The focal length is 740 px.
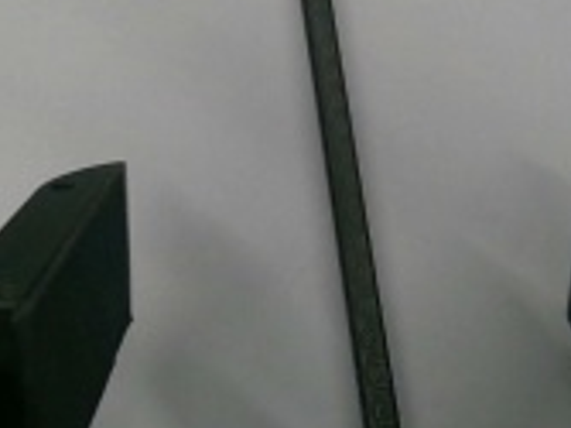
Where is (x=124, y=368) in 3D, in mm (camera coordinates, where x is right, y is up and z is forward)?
(-25, -23, 116)

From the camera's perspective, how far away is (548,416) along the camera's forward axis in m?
0.112

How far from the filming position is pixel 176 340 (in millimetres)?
117

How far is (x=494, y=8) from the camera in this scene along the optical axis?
0.449ft

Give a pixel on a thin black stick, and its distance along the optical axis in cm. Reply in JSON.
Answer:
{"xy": [336, 138], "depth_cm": 12.7}

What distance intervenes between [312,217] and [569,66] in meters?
0.054

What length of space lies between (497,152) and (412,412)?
4.6 cm

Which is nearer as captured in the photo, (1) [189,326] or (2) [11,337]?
(2) [11,337]

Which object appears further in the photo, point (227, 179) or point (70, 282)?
point (227, 179)

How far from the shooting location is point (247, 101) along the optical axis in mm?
131

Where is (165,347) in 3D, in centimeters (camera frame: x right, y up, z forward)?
(-1.9, -2.0, 11.7)

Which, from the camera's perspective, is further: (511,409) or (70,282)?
(511,409)

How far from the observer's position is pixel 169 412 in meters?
0.113

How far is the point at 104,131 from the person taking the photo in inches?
5.12

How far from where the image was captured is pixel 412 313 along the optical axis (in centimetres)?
11.7

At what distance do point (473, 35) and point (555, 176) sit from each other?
0.099ft

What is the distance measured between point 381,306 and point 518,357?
0.022 meters

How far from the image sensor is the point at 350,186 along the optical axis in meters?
0.124
